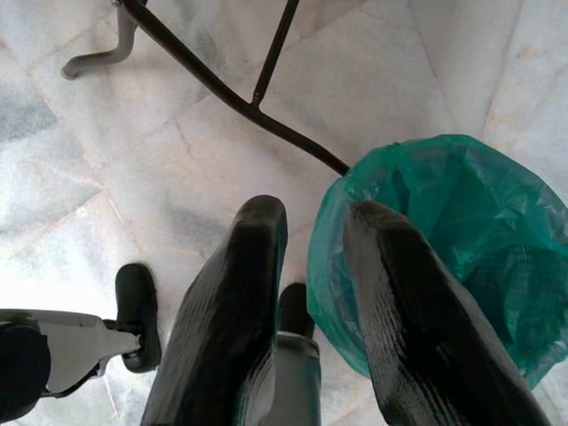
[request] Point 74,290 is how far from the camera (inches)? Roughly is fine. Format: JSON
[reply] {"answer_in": 26}
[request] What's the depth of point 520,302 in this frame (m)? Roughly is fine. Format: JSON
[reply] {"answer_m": 0.42}
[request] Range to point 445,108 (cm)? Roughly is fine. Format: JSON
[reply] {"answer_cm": 68}
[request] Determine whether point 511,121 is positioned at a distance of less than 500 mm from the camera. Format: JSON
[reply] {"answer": false}
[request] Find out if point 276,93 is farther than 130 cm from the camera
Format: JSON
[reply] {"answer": false}
